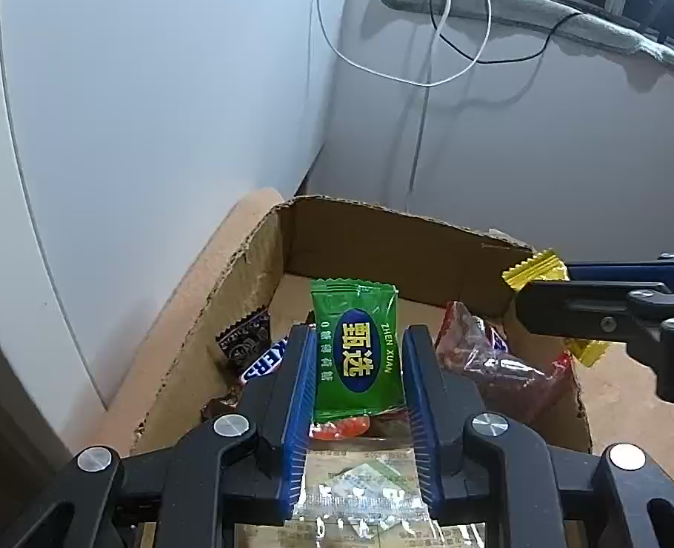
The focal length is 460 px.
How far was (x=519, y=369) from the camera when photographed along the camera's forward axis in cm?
18.8

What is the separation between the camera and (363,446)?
0.18m

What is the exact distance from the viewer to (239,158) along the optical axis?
358 millimetres

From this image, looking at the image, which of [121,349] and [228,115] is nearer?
[121,349]

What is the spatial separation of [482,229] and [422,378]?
2.478ft

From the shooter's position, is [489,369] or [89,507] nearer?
[89,507]

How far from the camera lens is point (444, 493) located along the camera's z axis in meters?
0.07

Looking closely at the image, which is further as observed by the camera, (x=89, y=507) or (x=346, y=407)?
(x=346, y=407)

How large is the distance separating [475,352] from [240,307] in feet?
0.39

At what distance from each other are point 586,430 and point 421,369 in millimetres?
122

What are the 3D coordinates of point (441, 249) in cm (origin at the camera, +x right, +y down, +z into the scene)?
(6.5, -1.5, 27.7)

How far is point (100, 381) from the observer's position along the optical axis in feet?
0.67

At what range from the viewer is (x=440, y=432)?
0.08 metres

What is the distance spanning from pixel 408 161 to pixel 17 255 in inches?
27.38

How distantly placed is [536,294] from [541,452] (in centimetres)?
7.8

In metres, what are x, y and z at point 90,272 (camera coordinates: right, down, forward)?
(-0.111, 0.002, 0.184)

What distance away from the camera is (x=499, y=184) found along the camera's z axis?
2.434 feet

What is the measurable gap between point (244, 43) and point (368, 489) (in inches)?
11.29

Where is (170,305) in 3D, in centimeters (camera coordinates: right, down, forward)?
(-10.6, 2.2, 27.8)

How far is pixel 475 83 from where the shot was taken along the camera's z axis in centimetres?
64.6

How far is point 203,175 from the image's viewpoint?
0.29 metres

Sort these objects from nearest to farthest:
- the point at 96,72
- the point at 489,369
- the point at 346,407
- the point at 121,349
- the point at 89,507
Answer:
the point at 89,507, the point at 346,407, the point at 96,72, the point at 489,369, the point at 121,349

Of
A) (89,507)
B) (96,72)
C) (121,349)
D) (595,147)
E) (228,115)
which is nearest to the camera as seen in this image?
(89,507)
